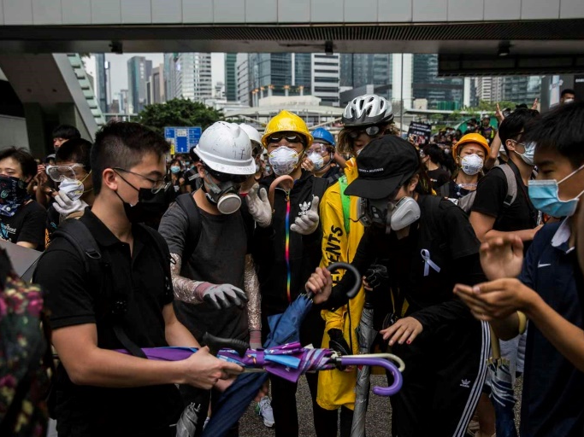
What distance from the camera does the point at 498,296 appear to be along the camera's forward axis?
5.74 ft

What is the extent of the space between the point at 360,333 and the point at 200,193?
1410 millimetres

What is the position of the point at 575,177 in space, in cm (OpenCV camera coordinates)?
(108, -16, 222)

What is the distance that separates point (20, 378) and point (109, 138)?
5.07 ft

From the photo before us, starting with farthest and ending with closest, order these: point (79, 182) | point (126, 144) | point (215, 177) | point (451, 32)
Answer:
point (451, 32), point (79, 182), point (215, 177), point (126, 144)

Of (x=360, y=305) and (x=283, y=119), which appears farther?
(x=283, y=119)

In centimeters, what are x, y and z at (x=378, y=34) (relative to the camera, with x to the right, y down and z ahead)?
(209, -447, 1409)

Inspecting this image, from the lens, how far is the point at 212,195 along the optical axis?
3.52 meters

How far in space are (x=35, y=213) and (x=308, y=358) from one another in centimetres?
363

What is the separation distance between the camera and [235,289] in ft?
9.66

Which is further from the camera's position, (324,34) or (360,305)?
(324,34)

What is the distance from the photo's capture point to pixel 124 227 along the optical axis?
2618 mm

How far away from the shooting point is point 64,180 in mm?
4351

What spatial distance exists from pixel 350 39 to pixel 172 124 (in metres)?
48.5

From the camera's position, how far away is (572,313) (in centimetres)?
212

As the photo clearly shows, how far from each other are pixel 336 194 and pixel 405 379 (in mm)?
1435

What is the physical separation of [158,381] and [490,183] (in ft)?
9.63

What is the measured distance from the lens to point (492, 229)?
4322mm

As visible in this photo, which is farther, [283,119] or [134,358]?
[283,119]

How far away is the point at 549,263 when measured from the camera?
7.41ft

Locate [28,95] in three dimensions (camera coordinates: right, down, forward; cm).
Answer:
(-1178, -553, 2611)

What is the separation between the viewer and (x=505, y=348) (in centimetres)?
429

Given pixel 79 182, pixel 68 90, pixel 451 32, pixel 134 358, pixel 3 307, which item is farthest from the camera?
pixel 68 90
